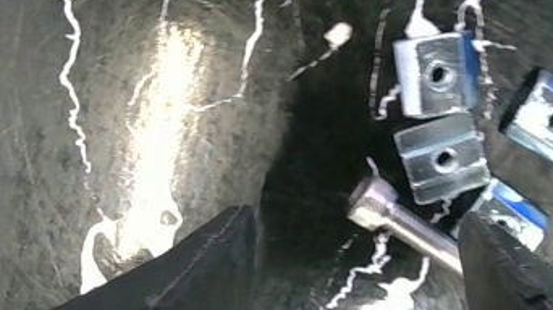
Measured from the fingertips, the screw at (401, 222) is 1.9 cm away.
